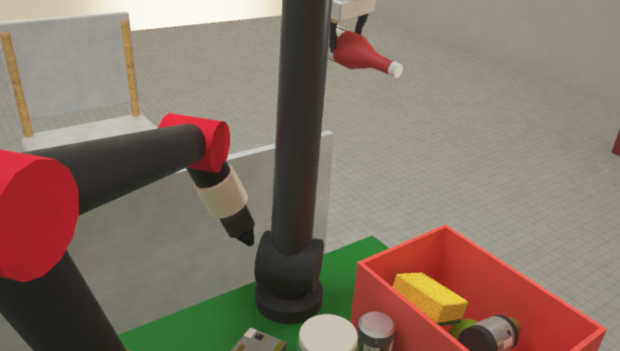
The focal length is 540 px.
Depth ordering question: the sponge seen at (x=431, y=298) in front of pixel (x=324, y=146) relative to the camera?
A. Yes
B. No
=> A
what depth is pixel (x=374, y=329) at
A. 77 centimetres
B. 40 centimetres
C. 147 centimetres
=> A
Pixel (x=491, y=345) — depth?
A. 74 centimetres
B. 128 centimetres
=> A
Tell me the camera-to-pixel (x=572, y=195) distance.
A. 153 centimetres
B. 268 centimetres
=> B
